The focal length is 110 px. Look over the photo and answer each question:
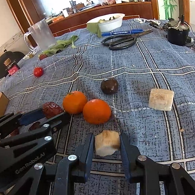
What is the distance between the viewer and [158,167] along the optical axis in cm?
6.1

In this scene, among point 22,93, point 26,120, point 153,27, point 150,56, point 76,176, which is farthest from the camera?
point 153,27

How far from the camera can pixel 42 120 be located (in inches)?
7.20

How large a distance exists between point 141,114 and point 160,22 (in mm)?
447

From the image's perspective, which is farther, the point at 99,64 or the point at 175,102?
the point at 99,64

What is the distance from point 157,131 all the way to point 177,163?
2.38 inches

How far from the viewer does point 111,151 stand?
0.102 meters

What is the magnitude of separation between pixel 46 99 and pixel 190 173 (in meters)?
0.259

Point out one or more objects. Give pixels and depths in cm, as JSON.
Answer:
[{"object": "pale chunk", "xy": [107, 142], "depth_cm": 10.1}]

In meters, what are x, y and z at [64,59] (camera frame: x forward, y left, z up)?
(0.263, 0.083, 0.095)

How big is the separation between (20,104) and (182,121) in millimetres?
326

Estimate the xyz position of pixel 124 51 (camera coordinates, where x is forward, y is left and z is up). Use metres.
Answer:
(0.251, -0.064, 0.113)

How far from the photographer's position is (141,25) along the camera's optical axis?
333 mm

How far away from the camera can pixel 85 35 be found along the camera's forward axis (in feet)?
1.375

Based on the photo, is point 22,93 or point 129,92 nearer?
point 129,92

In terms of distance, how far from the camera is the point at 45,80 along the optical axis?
267 millimetres

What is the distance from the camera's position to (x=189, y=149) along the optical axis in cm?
8.4

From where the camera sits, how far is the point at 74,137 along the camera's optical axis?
14.3cm
